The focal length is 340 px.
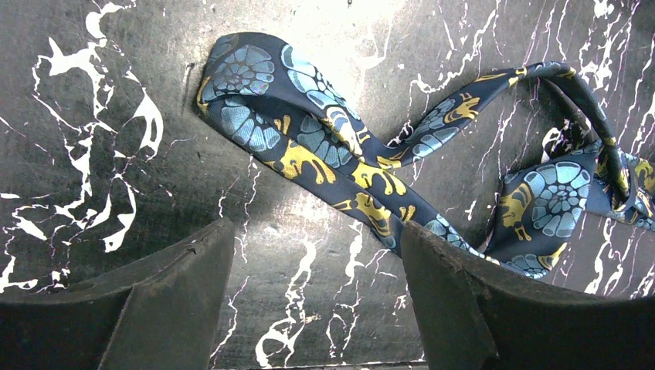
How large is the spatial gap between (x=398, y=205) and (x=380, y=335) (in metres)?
0.111

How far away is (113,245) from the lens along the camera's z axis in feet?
0.535

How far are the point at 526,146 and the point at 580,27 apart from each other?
0.101 m

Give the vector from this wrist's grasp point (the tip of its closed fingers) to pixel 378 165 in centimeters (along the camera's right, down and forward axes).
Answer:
(3.4, -3.0, 3.6)

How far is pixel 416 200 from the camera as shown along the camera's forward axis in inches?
7.92

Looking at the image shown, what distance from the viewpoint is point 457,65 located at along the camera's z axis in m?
0.221

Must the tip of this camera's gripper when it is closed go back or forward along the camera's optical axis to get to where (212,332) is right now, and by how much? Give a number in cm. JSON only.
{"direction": "back", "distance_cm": 2.6}

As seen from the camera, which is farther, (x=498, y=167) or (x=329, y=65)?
(x=498, y=167)

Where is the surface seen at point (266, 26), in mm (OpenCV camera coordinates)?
(-28, -82, 168)

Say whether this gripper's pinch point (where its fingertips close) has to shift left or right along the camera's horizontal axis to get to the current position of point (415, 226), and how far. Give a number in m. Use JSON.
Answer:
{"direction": "right", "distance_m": 0.040}

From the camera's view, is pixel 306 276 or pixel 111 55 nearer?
pixel 111 55

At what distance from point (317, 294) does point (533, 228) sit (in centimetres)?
16.8

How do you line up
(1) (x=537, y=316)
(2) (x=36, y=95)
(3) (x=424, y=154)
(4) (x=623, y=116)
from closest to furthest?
(1) (x=537, y=316) < (2) (x=36, y=95) < (3) (x=424, y=154) < (4) (x=623, y=116)

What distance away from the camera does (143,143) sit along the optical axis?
0.159 metres

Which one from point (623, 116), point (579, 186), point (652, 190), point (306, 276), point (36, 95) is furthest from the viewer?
point (652, 190)

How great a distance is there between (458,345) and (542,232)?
0.649 ft

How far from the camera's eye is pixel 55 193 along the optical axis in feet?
0.489

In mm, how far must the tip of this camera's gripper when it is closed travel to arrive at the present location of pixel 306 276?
73

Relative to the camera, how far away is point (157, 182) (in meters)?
0.165

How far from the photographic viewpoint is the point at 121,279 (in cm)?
8.1

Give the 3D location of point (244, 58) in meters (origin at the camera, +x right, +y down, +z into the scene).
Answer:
(-0.033, -0.056, 0.143)

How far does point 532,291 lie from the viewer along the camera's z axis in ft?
0.230

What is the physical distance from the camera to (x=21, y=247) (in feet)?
0.487

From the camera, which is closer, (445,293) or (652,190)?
(445,293)

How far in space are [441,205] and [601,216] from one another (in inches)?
8.56

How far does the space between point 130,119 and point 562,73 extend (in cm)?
26.2

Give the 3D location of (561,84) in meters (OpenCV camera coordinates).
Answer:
(0.173, -0.075, 0.238)
